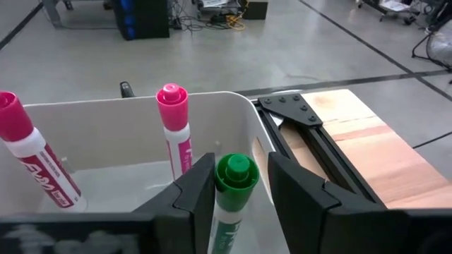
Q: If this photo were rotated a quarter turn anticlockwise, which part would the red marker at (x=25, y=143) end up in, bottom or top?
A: Bottom.
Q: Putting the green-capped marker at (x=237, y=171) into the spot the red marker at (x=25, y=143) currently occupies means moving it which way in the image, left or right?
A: Left.
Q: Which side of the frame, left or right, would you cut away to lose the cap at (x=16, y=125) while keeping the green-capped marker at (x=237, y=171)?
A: Left.
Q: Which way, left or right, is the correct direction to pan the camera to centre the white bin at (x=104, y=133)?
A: Left.
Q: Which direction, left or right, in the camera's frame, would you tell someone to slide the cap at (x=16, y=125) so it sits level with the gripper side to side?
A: Right.
